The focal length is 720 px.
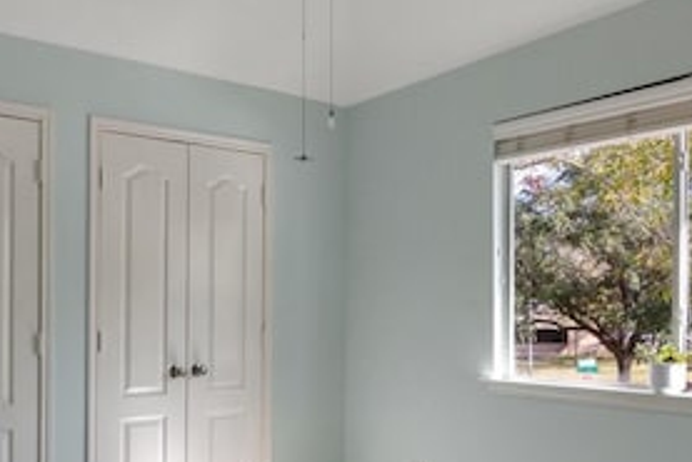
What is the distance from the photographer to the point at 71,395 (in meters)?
3.25

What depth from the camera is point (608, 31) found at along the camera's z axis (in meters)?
3.48

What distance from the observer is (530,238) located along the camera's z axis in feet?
12.5

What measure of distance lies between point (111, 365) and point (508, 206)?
216 centimetres

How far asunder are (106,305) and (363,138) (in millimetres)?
1910

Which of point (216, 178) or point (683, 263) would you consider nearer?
point (683, 263)

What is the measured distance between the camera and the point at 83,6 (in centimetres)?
330

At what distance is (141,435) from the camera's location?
3497 millimetres

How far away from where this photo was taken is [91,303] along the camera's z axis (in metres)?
3.35

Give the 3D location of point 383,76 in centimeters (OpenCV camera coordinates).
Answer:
(17, -85, 430)

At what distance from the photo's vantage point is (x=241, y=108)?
4.10 meters

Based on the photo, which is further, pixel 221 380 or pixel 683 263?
pixel 221 380

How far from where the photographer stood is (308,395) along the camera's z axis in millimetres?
4291

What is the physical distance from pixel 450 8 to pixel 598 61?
73 cm

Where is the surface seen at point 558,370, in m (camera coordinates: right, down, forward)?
(1.00, 0.70, 3.67)

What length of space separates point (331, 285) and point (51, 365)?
1.83 meters

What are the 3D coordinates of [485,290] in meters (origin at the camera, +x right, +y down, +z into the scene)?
(0.68, 0.32, 3.79)

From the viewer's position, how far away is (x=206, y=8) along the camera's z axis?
143 inches

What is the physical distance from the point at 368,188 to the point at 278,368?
1.20 meters

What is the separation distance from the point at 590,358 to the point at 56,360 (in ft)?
8.23

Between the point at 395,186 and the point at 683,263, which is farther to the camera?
the point at 395,186
